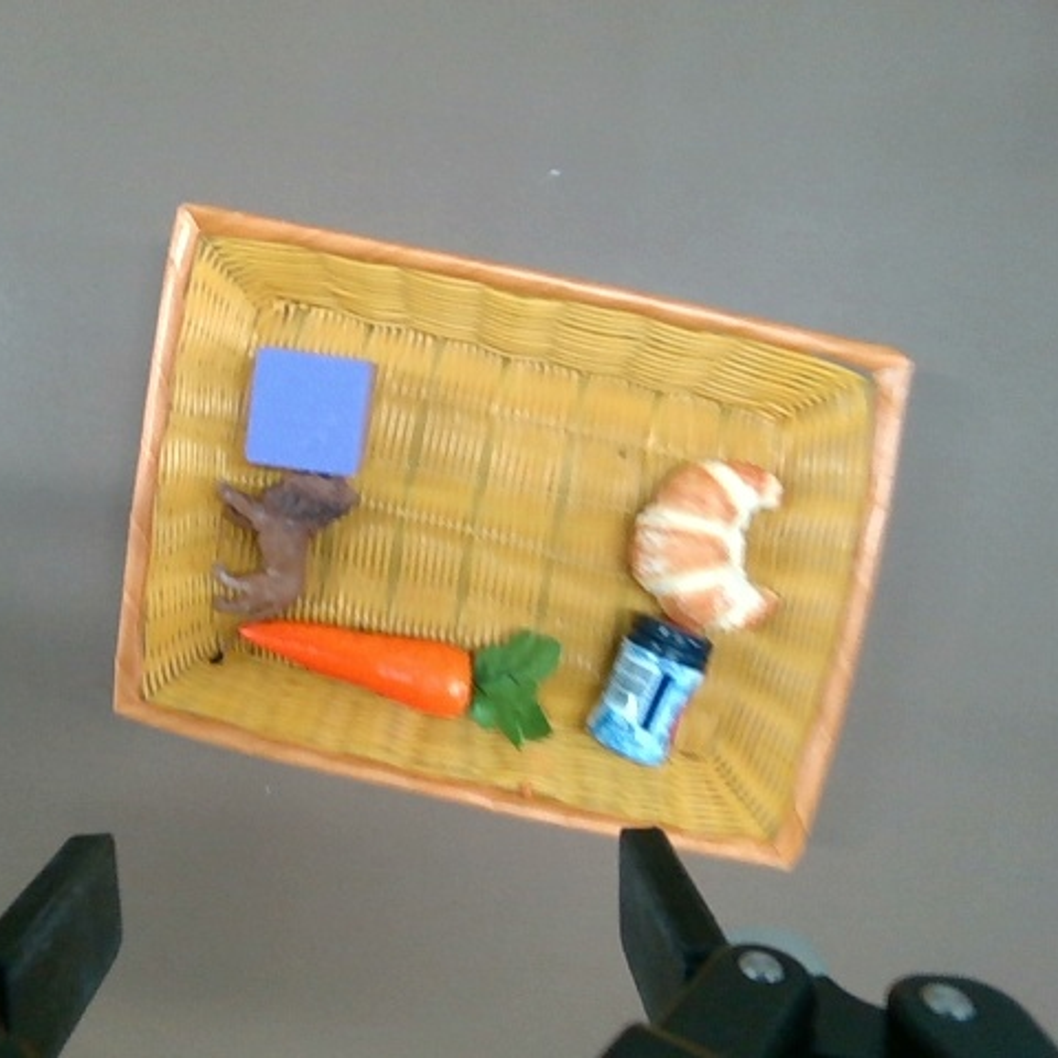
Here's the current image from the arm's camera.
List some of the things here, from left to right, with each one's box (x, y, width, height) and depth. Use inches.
- yellow wicker basket: [115, 207, 798, 659]; 20.0 in
- brown animal figurine: [214, 472, 145, 150]; 19.3 in
- orange carrot: [240, 622, 320, 125]; 19.5 in
- blue block: [245, 348, 130, 128]; 17.6 in
- blue jar: [589, 615, 123, 150]; 18.7 in
- croissant: [630, 461, 152, 172]; 18.3 in

